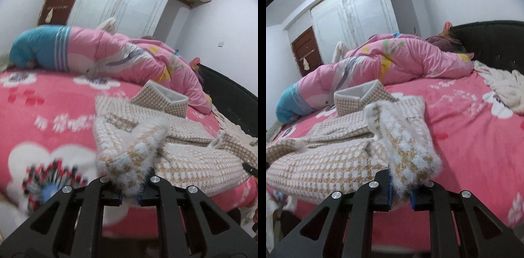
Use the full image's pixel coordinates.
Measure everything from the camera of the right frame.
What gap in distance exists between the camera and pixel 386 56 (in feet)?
2.024

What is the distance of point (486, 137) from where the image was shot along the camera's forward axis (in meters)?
0.235

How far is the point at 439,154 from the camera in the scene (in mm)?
241

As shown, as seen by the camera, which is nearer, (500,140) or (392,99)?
(500,140)

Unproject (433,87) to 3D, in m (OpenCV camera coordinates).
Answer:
(0.174, -0.189, 0.520)

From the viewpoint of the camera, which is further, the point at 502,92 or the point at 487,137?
the point at 502,92

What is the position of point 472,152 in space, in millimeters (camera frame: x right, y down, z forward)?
(163, 49, 217)

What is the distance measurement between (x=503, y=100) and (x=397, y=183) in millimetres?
482

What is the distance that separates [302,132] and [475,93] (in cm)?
84.0

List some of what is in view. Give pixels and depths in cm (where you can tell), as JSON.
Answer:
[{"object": "black headboard", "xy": [511, 39]}, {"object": "pink flowered bed cover", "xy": [480, 139], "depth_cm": 23.7}, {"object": "beige-and-white houndstooth knit coat", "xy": [322, 167]}, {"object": "rolled pink quilt", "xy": [401, 55], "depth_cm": 61.1}, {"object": "crumpled cream fluffy garment", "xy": [520, 93]}]

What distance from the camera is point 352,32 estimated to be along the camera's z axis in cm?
164.9

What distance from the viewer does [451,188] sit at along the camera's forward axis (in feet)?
0.576

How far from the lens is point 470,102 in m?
0.371

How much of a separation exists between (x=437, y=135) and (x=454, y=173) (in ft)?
0.364

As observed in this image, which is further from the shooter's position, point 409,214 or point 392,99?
point 392,99

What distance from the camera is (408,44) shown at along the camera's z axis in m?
0.590

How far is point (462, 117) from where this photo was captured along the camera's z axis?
31.5 cm

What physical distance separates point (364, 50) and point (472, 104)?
67.8cm
